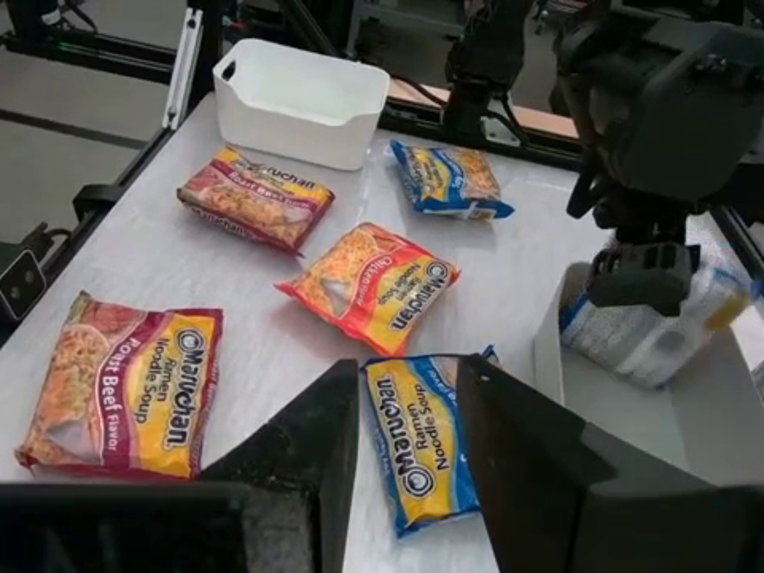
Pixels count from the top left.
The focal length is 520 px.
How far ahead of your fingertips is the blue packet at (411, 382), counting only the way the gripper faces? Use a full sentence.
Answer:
Along where the gripper points, the separation between its tips and the blue packet at (411, 382) is 24.4 centimeters.
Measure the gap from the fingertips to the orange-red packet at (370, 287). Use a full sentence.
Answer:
The separation between the fingertips and the orange-red packet at (370, 287) measures 33.7 centimeters.
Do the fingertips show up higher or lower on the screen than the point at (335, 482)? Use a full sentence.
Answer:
In the photo, the fingertips appear higher than the point at (335, 482).
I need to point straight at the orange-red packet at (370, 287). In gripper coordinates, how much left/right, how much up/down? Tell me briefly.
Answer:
Go 0.1 centimeters right and 9.9 centimeters down.
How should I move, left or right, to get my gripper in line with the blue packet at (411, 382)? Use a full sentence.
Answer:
To line up with the blue packet at (411, 382), the gripper must shift right.
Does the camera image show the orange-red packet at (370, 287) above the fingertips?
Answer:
Yes.
